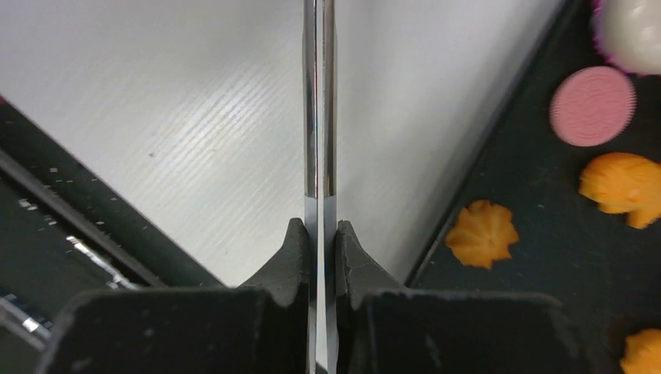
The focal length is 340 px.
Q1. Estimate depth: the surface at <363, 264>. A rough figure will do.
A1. 0.09 meters

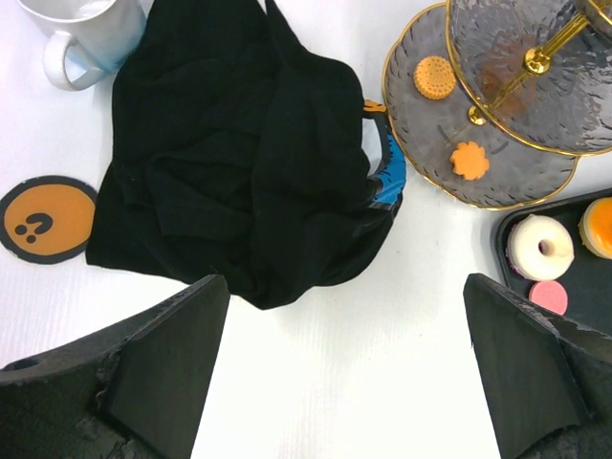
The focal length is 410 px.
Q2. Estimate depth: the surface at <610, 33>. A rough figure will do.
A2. 0.21 meters

